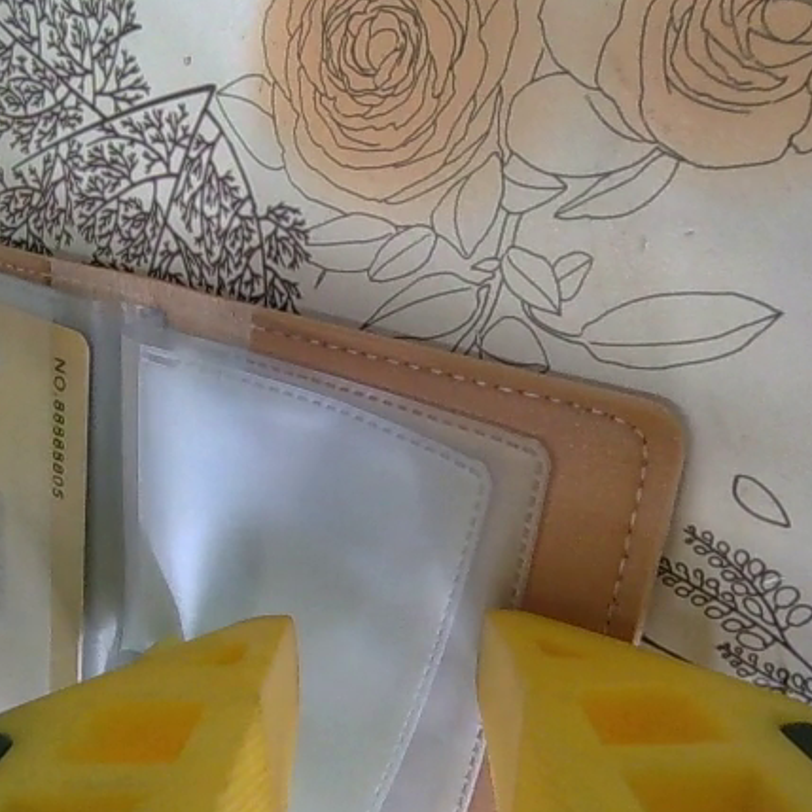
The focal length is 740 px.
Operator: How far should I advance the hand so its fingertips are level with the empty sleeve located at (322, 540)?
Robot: 0.6 inches more.
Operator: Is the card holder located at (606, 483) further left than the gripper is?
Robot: no
